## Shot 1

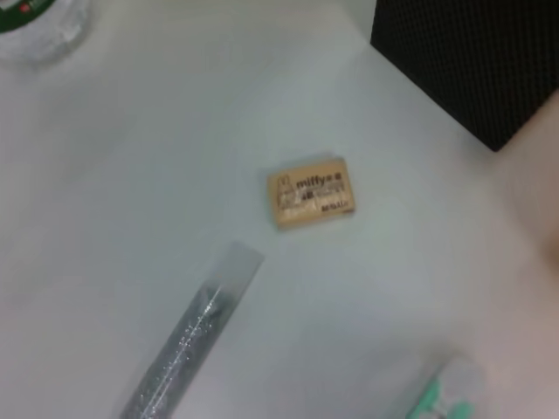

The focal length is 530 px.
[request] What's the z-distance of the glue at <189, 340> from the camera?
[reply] 19.8 cm.
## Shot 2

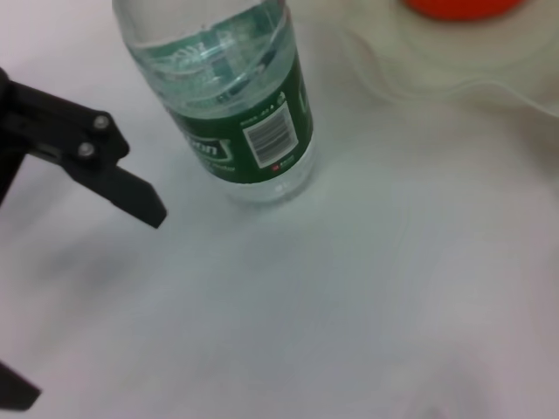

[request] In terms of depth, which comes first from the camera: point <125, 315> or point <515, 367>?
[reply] Point <515, 367>.
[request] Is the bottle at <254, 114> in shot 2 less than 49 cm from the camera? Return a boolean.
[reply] True
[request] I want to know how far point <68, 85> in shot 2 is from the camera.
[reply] 34.1 cm.
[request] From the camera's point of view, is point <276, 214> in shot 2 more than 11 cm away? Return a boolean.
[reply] True
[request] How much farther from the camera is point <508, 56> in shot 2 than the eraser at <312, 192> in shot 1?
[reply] 8.2 cm.
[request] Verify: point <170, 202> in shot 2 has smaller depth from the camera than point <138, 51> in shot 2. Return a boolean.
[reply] False
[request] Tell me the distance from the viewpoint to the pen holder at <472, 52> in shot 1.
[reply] 17.6 cm.
